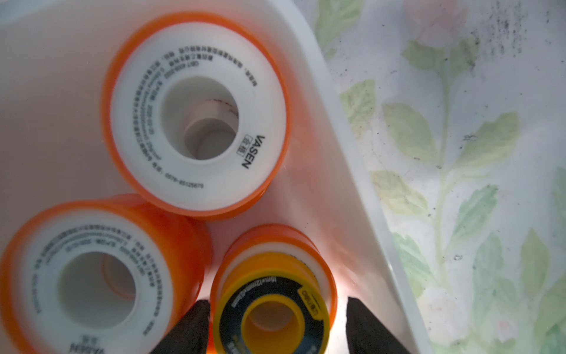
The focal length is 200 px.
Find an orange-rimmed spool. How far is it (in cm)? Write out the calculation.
Location: (209, 64)
Endpoints: (104, 82), (287, 146)
Apparent size = √((287 − 104)² + (146 − 82)²) = 194 px
Real size ≈ 6.8 cm
Distance from the camera = focal length × real size ÷ apparent size = 200 × 6.8 ÷ 194 = 7.0 cm
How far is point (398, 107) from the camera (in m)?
0.132
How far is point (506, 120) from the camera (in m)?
0.136
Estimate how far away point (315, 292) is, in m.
0.080
